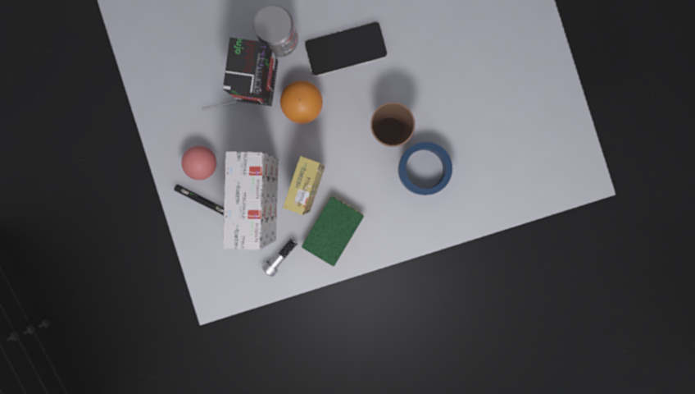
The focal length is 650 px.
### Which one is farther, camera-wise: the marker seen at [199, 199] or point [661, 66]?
Point [661, 66].

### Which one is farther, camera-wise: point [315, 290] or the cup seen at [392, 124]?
Point [315, 290].

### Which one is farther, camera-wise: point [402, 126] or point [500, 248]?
Point [500, 248].

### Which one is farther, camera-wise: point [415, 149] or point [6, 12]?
Point [6, 12].

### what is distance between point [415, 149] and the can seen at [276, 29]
Approx. 0.34 meters.

